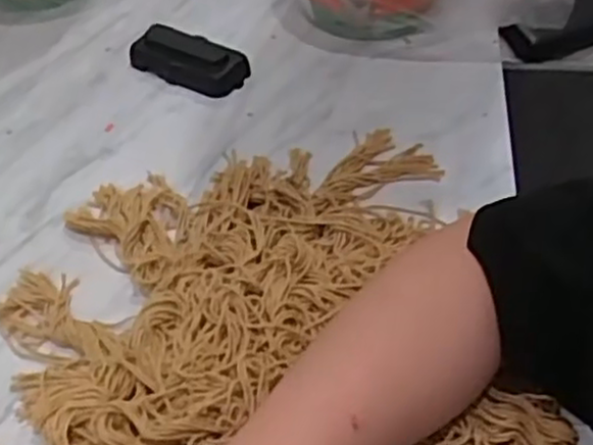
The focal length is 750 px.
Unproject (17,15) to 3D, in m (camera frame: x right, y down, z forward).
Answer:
(-0.276, -0.205, 0.735)

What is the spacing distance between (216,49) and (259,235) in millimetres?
220

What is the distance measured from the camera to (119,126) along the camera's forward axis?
624 mm

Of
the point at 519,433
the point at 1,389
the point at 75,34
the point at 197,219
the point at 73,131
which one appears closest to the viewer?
the point at 519,433

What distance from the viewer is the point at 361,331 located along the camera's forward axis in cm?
38.1

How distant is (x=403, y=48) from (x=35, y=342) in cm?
40.2

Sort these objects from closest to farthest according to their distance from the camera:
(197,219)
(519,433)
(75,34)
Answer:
(519,433) → (197,219) → (75,34)

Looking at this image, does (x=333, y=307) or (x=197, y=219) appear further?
(x=197, y=219)

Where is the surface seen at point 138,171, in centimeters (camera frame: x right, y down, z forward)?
(-12.4, -4.0, 58.6)

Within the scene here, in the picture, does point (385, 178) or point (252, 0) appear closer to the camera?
point (385, 178)

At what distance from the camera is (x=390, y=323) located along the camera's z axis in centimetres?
38.6

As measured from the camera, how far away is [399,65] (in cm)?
66.6

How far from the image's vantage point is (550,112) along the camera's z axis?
762 mm

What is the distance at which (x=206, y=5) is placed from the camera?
0.73 metres

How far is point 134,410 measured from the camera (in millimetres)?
404

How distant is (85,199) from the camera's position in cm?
57.0

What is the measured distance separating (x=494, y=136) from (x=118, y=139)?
0.997 feet

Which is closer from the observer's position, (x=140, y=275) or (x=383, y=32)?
(x=140, y=275)

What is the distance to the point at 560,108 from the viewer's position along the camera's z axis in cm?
76.2

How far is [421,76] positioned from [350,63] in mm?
63

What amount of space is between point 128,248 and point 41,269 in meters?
0.06

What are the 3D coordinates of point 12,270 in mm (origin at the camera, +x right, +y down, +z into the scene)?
(-197, 34, 518)

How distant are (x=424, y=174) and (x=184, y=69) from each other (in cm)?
22.6
